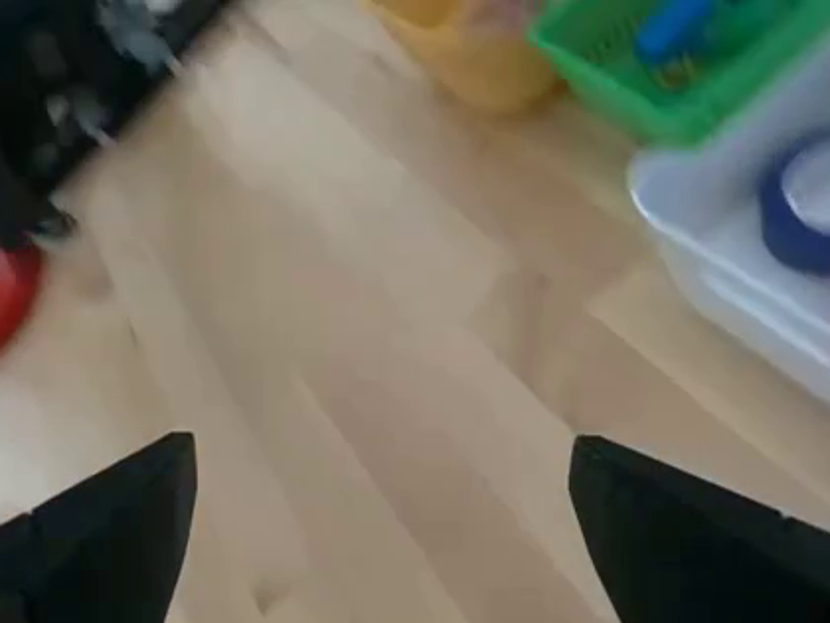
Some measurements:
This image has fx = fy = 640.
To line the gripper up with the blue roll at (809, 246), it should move 184 millimeters to the right and 5 millimeters up.
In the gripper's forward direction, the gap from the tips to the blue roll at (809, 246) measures 161 millimeters.
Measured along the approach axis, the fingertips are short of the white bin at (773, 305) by 112 millimeters.
